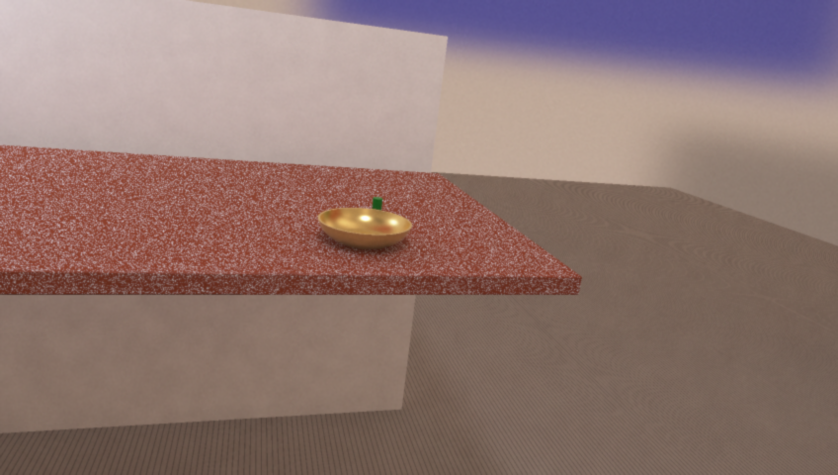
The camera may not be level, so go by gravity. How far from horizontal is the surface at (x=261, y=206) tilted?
0 degrees

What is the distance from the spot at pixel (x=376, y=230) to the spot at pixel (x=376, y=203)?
12.8 cm

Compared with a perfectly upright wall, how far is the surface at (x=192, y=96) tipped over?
0 degrees

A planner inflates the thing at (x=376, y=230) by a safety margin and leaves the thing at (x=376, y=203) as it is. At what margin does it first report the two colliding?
10.2 cm

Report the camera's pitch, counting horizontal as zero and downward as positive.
17 degrees

